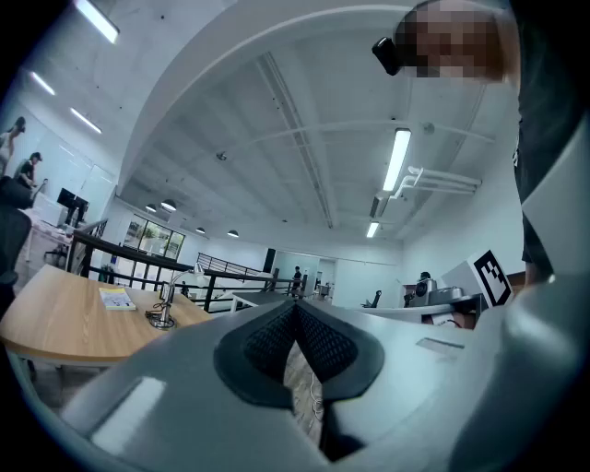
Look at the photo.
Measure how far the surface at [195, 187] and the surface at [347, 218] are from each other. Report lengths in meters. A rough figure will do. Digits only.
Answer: 6.30
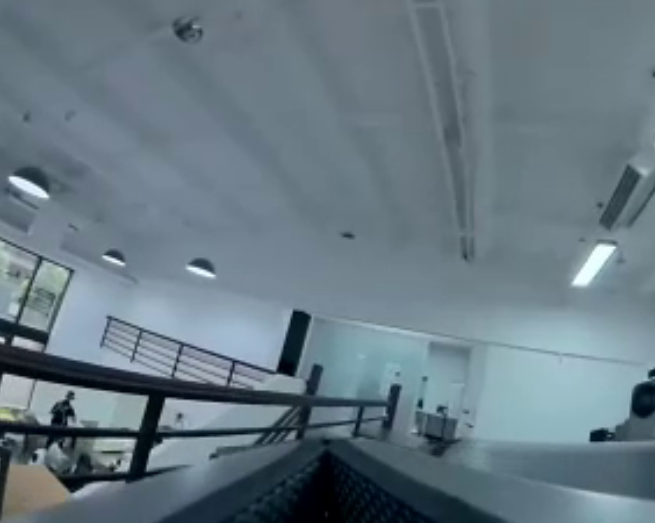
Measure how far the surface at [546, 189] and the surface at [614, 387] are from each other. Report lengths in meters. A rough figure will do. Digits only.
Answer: 3.16
